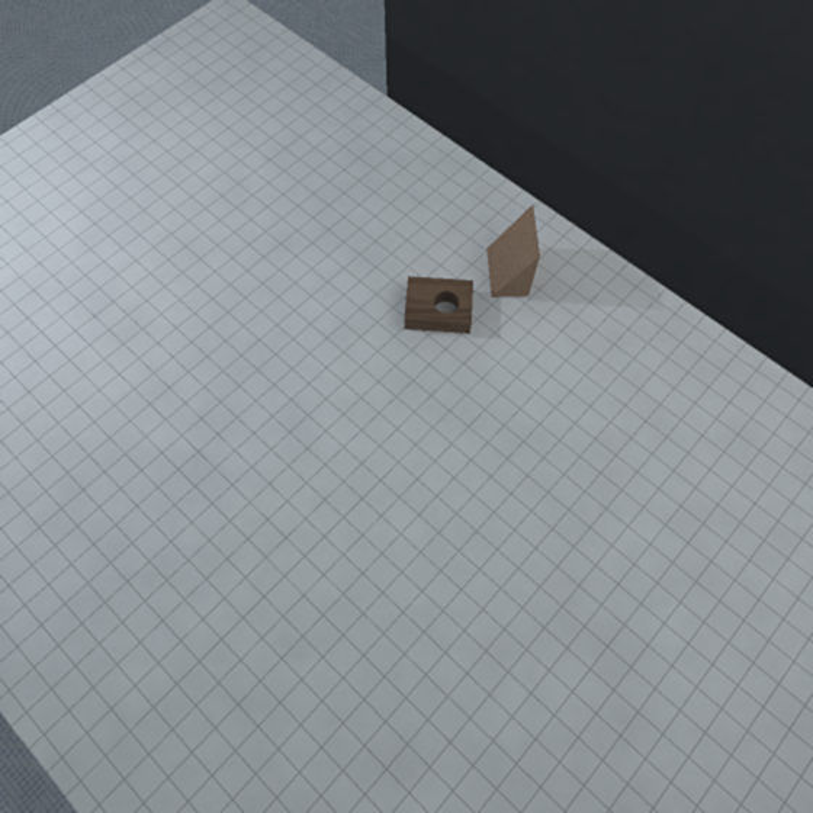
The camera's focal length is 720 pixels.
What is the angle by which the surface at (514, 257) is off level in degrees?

~61°.

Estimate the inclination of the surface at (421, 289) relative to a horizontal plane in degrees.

~0°.

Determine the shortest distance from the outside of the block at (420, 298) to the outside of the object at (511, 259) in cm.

~2 centimeters.

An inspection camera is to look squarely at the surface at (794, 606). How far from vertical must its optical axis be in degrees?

~0°.

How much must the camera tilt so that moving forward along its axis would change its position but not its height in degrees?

~65°.

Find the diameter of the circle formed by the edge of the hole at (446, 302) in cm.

~3 centimeters.

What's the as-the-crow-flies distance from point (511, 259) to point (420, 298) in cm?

~11 centimeters.

